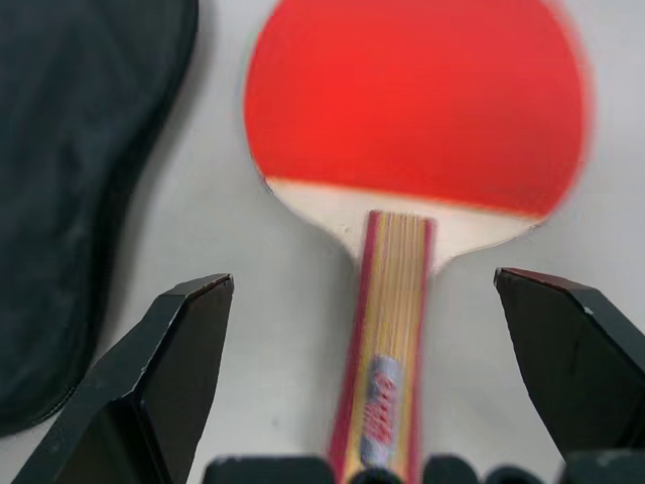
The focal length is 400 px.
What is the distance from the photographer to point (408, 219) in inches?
5.95

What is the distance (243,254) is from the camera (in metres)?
0.167

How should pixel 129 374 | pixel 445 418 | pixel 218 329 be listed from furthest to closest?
pixel 445 418 > pixel 218 329 > pixel 129 374

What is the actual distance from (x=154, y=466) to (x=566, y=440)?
7.5cm

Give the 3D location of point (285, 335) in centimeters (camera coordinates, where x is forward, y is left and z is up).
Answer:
(15.6, 1.2, -3.7)

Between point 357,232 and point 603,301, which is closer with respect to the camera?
point 603,301

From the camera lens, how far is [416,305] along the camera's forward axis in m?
0.138

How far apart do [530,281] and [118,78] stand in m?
0.187

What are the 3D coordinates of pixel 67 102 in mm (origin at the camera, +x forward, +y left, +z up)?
(178, 113, 63)

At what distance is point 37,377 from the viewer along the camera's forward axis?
14.8cm

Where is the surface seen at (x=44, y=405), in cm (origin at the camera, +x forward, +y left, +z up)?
(14.6, 10.1, -6.1)

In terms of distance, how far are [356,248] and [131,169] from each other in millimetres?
103

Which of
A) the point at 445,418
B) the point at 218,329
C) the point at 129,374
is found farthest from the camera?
the point at 445,418

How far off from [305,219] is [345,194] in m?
0.021

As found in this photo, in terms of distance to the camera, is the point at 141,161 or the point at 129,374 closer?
the point at 129,374

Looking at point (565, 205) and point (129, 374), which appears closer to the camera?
point (129, 374)

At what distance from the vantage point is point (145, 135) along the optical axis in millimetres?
175

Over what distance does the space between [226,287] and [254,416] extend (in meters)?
0.074

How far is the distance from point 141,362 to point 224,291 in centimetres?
3.5

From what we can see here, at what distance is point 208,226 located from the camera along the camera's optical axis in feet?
0.559

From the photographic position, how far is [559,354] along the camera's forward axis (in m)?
0.077

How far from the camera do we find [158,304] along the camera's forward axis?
0.075 m

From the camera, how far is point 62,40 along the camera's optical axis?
187 mm
